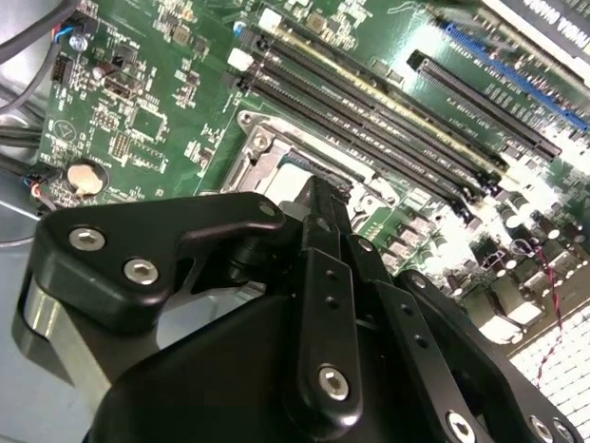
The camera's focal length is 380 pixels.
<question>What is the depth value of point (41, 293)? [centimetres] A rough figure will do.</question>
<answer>Approximately 7 centimetres.</answer>
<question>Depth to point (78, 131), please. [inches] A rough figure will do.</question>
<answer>Approximately 8 inches.</answer>
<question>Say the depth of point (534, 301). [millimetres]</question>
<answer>Approximately 226 millimetres.</answer>
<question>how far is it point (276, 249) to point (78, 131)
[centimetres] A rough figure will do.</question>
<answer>Approximately 16 centimetres.</answer>
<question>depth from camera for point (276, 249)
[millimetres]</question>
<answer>Approximately 109 millimetres.</answer>
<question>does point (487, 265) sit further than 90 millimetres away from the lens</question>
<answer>Yes.</answer>
